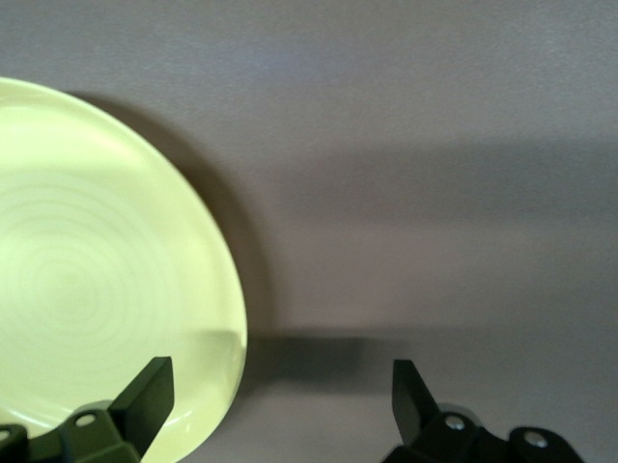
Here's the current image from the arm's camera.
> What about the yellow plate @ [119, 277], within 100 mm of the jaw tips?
Yep.
